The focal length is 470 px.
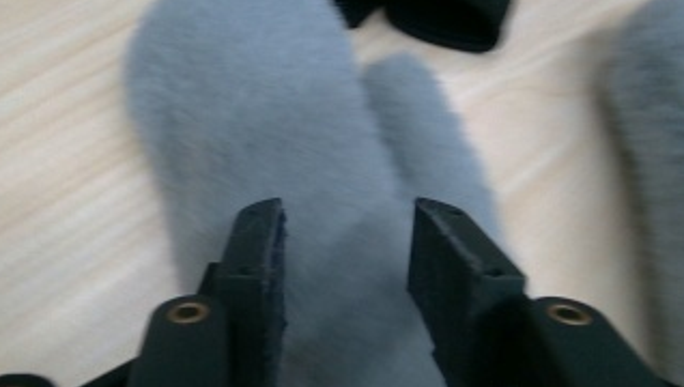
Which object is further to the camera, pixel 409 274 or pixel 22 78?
pixel 22 78

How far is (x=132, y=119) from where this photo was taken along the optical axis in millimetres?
153

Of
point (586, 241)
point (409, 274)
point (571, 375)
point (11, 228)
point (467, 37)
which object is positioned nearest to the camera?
point (571, 375)

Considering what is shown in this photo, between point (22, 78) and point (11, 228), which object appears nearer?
point (11, 228)

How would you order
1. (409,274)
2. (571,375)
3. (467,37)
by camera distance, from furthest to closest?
1. (467,37)
2. (409,274)
3. (571,375)

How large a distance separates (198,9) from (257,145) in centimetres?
5.8

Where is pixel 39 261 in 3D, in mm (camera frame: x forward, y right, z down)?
(141, -97, 22)

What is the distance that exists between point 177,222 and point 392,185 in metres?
0.067

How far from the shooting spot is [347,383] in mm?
103

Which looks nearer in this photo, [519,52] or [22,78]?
[22,78]

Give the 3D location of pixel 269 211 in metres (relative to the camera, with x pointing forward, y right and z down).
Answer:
(0.098, -0.015, 0.004)

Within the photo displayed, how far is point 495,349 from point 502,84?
13.9cm

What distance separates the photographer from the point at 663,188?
166 millimetres

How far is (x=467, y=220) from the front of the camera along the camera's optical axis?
9.6cm

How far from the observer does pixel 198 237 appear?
0.130 meters

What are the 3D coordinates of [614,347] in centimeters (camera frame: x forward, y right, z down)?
(6.5, 3.7, 2.1)

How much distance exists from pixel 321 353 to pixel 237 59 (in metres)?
0.097

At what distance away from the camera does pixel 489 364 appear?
0.078 metres

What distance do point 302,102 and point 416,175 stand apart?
47 mm

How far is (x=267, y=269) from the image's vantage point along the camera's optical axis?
0.252ft

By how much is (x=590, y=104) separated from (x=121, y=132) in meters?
0.180

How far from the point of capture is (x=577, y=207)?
0.562ft

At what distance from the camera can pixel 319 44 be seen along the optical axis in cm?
16.0
